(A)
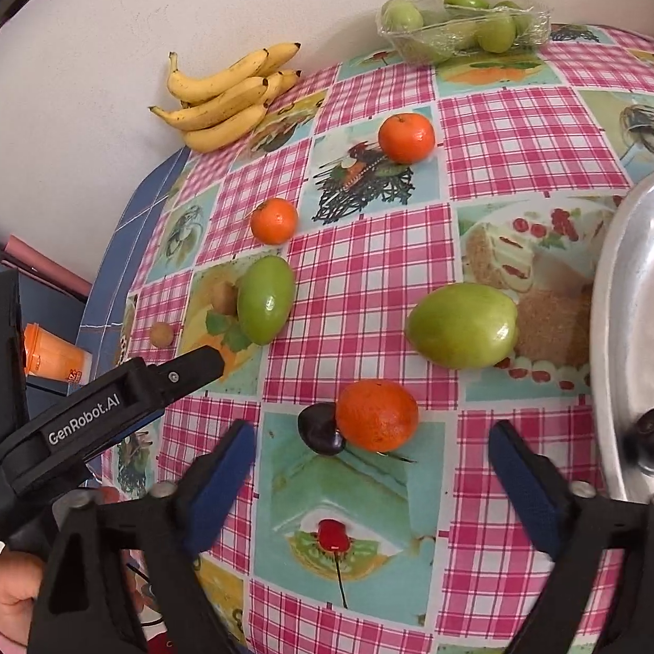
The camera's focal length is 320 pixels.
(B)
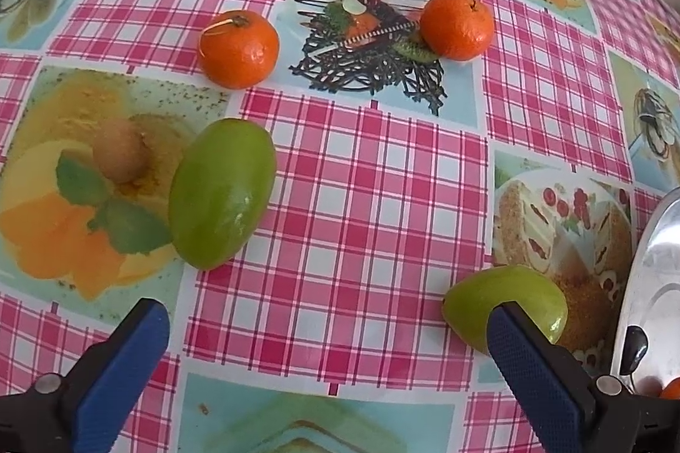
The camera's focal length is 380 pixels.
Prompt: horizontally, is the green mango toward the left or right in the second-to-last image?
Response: right

